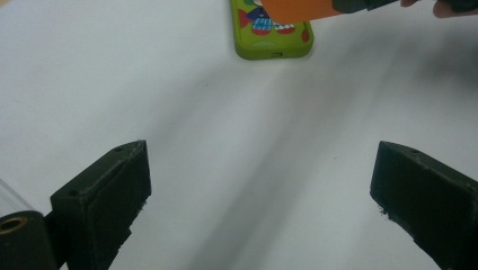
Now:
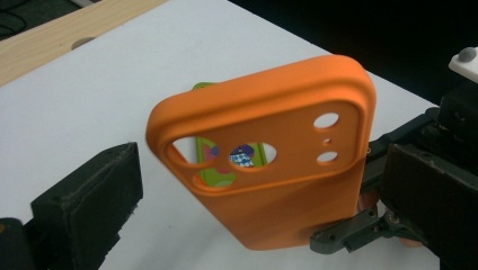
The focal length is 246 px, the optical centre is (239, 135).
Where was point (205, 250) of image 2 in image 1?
[243, 104]
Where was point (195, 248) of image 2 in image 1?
[233, 102]
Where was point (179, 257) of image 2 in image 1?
[218, 109]
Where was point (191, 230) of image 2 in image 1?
[228, 87]
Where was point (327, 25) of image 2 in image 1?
out of view
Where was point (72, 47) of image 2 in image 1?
out of view
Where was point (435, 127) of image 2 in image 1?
moved
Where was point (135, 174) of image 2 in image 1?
on the gripper
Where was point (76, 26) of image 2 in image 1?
out of view
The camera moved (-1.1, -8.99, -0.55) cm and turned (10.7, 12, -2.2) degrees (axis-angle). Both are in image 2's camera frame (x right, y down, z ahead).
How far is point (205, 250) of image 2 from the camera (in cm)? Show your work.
Same point in image 1: (243, 104)
Lens distortion: small
Corrected for the turn = (243, 104) rotated by (-10.7, -12, 2.2) degrees = (191, 149)
Disparity in y = 149 - 250 = -101 px
Pixels from centre = 149 - 135 = 14 px
Depth = (focal length * move down - pixels from centre * move ahead) / disparity = (246 * (-8.99) - 14 * (-0.55)) / (-101) = (-2211.54 - (-7.7)) / (-101) = -2203.84 / (-101) = 21.8 cm
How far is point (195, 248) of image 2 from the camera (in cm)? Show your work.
Same point in image 1: (233, 102)
Lens distortion: small
Corrected for the turn = (233, 102) rotated by (-10.7, -12, 2.2) degrees = (181, 147)
Disparity in y = 147 - 248 = -101 px
Pixels from centre = 147 - 135 = 12 px
Depth = (focal length * move down - pixels from centre * move ahead) / disparity = (246 * (-8.99) - 12 * (-0.55)) / (-101) = (-2211.54 - (-6.6)) / (-101) = -2204.94 / (-101) = 21.8 cm
